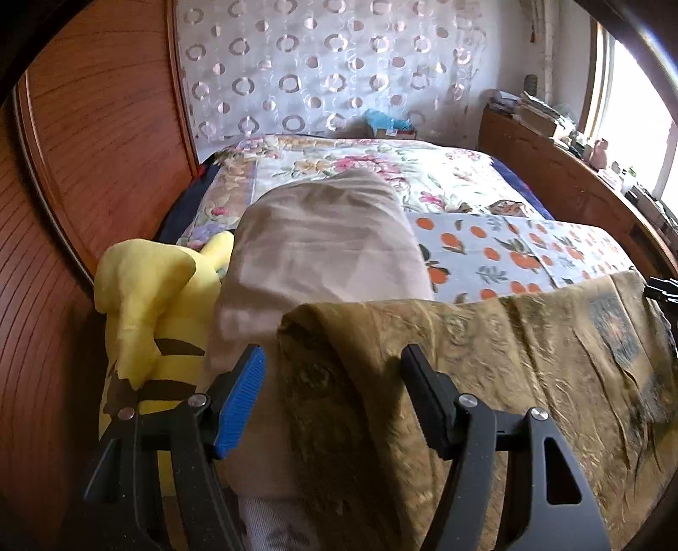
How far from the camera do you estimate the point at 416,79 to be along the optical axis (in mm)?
1389

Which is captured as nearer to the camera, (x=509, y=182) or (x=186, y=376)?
(x=186, y=376)

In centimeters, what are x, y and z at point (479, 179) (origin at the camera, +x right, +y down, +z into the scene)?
(64.9, -47.7, 96.1)

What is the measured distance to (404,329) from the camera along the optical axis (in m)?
0.120

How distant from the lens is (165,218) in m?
0.707

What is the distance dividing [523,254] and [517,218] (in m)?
0.082

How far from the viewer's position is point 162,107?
1.926 ft

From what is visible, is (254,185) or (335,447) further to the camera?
(254,185)

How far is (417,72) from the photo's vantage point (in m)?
1.349

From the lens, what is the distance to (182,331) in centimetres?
27.4

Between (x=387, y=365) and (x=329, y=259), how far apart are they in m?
0.084

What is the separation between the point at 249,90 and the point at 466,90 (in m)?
1.635

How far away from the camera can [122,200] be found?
1.590ft

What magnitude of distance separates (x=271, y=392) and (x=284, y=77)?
1919 mm

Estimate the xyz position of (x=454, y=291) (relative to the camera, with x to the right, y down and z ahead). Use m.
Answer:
(0.098, 0.003, 0.195)

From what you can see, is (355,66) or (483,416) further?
(355,66)

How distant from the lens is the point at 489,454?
4.9cm

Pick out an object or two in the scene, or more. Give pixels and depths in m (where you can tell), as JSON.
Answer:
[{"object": "wooden wardrobe", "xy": [98, 127]}, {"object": "yellow plush toy", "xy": [148, 305], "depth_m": 0.241}, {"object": "olive-gold patterned garment", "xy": [487, 360], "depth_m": 0.123}, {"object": "beige pillow", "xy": [322, 246], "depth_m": 0.176}]
